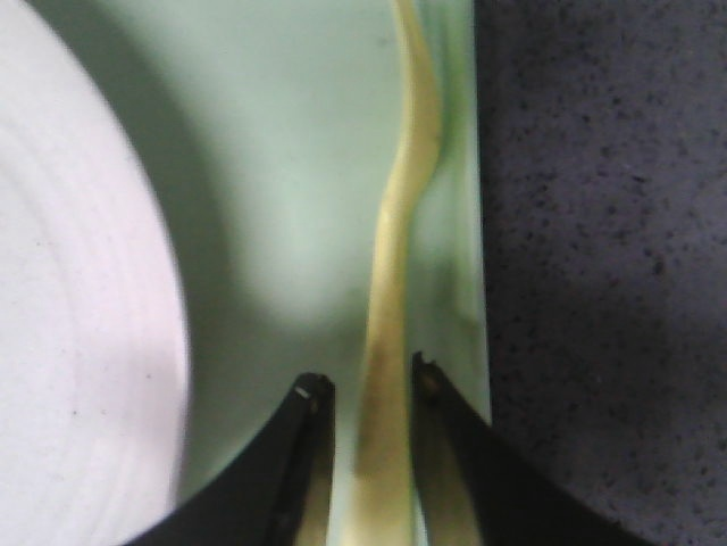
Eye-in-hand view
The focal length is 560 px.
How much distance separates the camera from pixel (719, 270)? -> 15.1 centimetres.
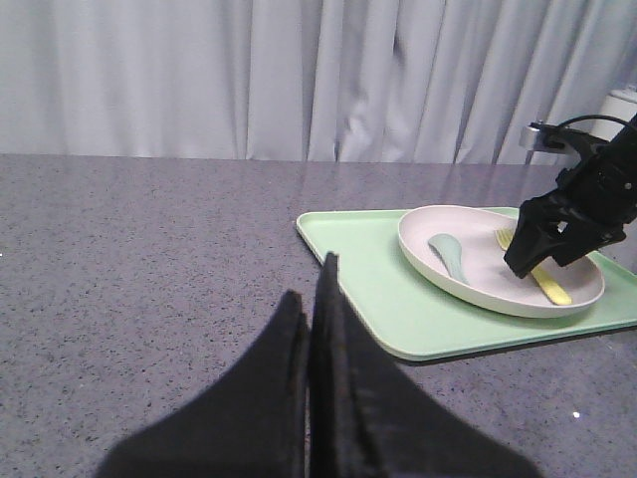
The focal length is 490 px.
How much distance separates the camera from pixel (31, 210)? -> 54.6 centimetres.
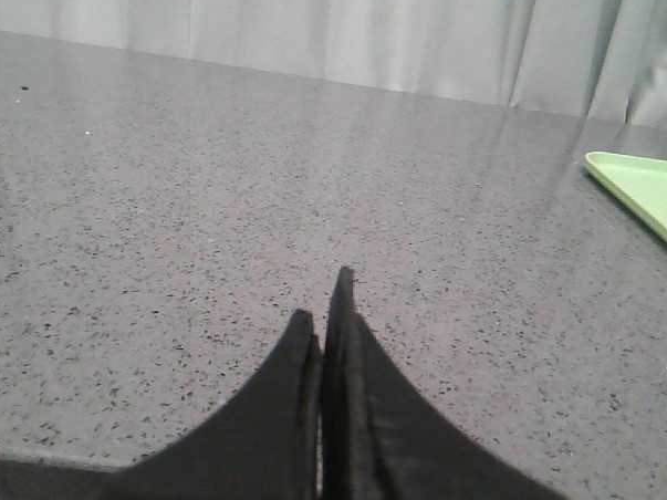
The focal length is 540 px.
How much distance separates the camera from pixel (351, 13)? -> 70.6 centimetres.
